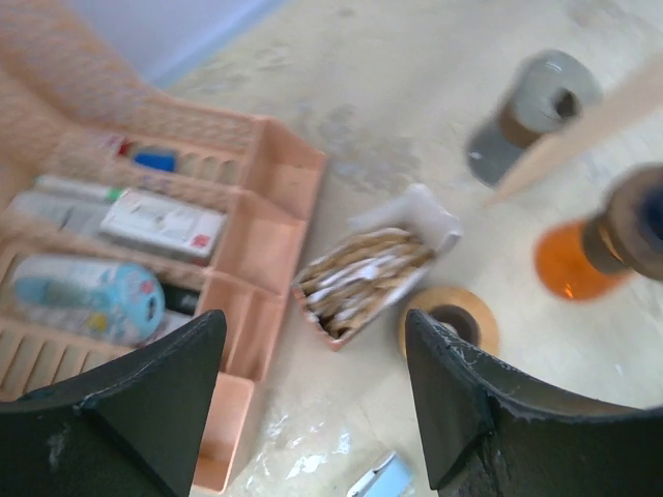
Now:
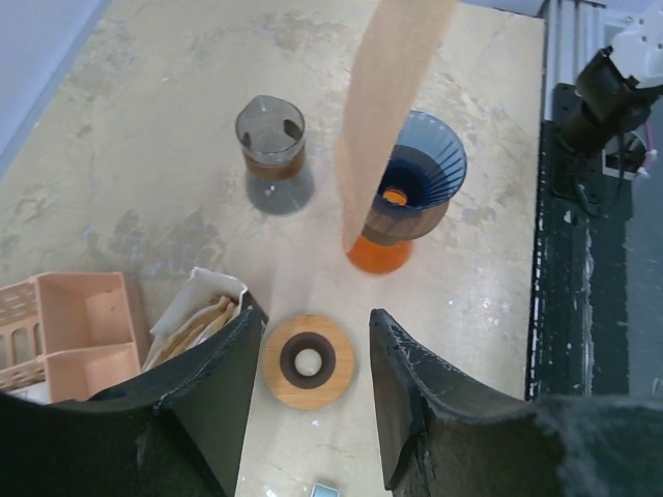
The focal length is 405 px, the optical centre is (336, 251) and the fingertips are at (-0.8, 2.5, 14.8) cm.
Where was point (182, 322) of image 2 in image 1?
[374, 229]
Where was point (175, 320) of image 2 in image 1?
[373, 223]
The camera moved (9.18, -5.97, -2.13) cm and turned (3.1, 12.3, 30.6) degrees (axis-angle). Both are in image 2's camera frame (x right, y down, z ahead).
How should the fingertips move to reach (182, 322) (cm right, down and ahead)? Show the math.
Same point in image 1: (374, 229)
Lens distortion: small
Corrected for the turn = (374, 229) rotated by (-3.1, -12.3, -30.6) degrees = (280, 256)
Parallax in x = 280 − 182 = 98 px
Pixels from centre = 280 − 336 = -56 px
Depth = (focal length × move right − pixels from centre × move ahead) ÷ parallax = (405 × 9.18 − (-56) × (-2.13)) ÷ 98 = (3717.9 − 119.28) ÷ 98 = 3598.62 ÷ 98 = 36.7 cm
Right of the camera = (x − centre x) × depth ÷ focal length = (182 − 336) × 36.7 ÷ 405 = -14.0 cm
Down from the camera = (y − centre y) × depth ÷ focal length = (322 − 251) × 36.7 ÷ 405 = 6.4 cm
Offset = (right, down, depth) − fingertips = (-14.0, 6.4, 36.7) − (-0.8, 2.5, 14.8) = (-13.2, 3.9, 21.9) cm
Would the fingertips close on that exact spot? no
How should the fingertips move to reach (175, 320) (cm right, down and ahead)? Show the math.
Same point in image 1: (373, 223)
Lens distortion: small
Corrected for the turn = (373, 223) rotated by (-3.1, -12.3, -30.6) degrees = (276, 252)
Parallax in x = 276 − 175 = 101 px
Pixels from centre = 276 − 336 = -60 px
Depth = (focal length × move right − pixels from centre × move ahead) ÷ parallax = (405 × 9.18 − (-60) × (-2.13)) ÷ 101 = (3717.9 − 127.8) ÷ 101 = 3590.1 ÷ 101 = 35.5 cm
Right of the camera = (x − centre x) × depth ÷ focal length = (175 − 336) × 35.5 ÷ 405 = -14.1 cm
Down from the camera = (y − centre y) × depth ÷ focal length = (320 − 251) × 35.5 ÷ 405 = 6.0 cm
Offset = (right, down, depth) − fingertips = (-14.1, 6.0, 35.5) − (-0.8, 2.5, 14.8) = (-13.3, 3.5, 20.7) cm
Would the fingertips close on that exact spot? no
